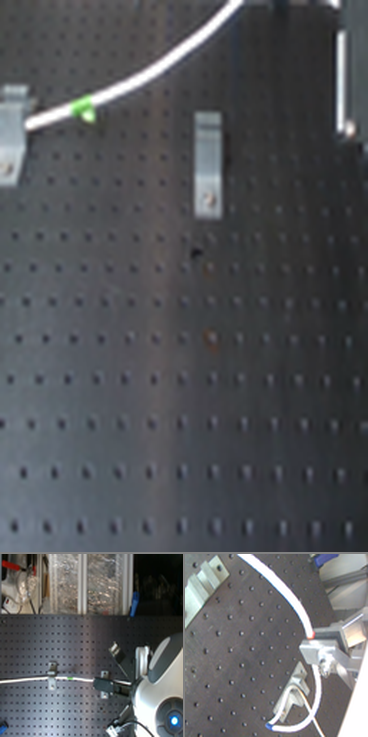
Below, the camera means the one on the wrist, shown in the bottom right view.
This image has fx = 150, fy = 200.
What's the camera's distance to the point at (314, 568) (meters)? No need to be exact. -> Approx. 0.32 meters
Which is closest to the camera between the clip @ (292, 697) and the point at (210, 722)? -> The point at (210, 722)
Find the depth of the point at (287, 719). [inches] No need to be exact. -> Approx. 11 inches
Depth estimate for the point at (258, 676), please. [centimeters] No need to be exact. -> Approx. 24 centimeters
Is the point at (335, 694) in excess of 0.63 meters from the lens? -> No
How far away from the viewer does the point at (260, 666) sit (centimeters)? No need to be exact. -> Approx. 24 centimeters
